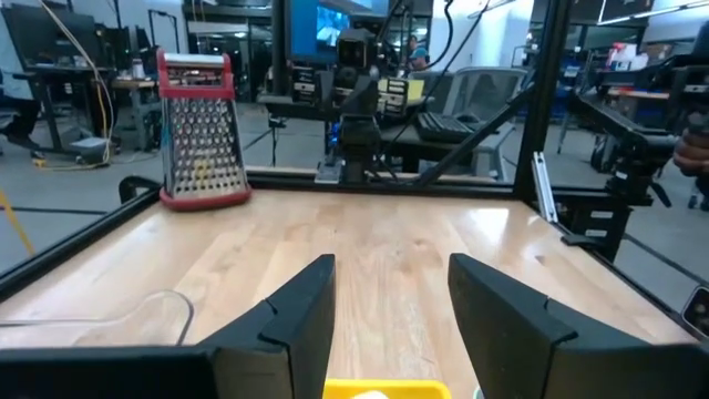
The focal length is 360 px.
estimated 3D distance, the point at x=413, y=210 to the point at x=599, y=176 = 166 in
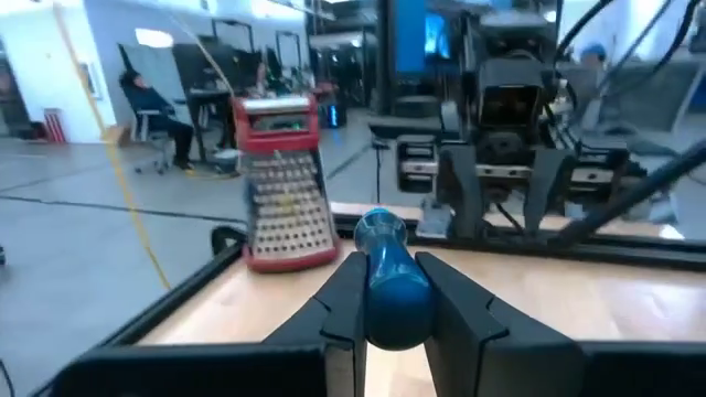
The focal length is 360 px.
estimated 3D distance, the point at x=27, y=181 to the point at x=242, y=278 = 205 in
